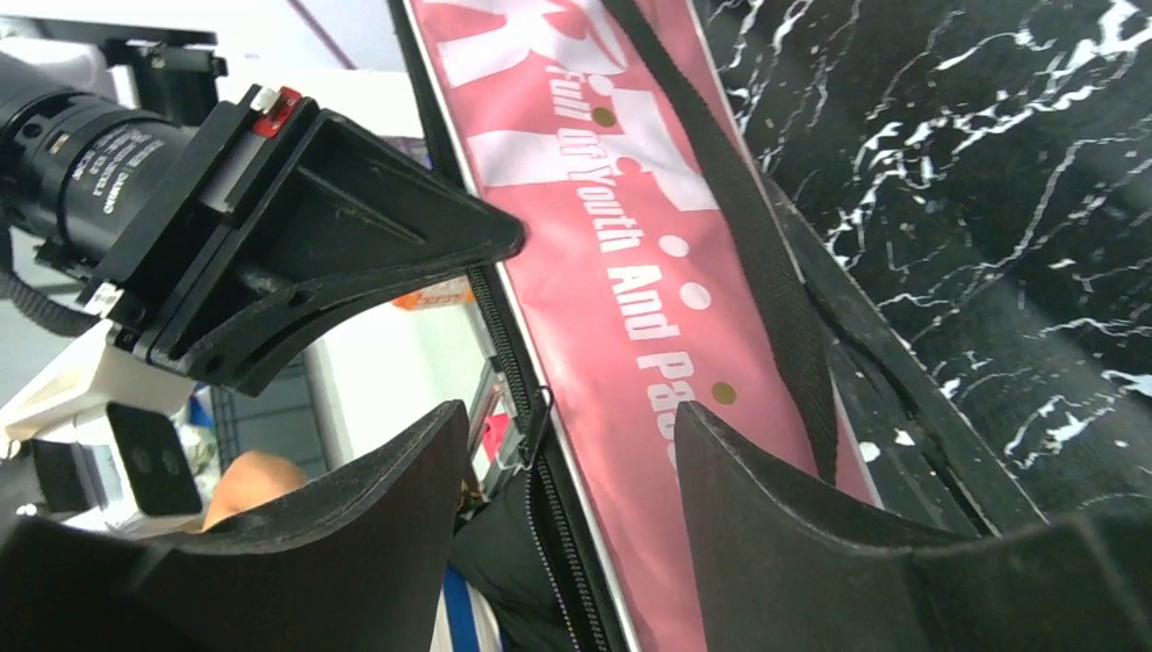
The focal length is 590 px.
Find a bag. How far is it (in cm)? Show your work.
Position in the image: (645, 295)
Edges: (493, 341), (785, 247)
Size in pixels = √((785 − 493)² + (341 − 247)²) = 307 px
Actual size ≈ 11.7 cm
Depth = focal length × actual size ÷ size in pixels = 590 × 11.7 ÷ 307 = 22.5 cm
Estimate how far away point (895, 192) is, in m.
0.341
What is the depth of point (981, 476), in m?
0.327
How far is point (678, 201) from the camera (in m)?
0.242
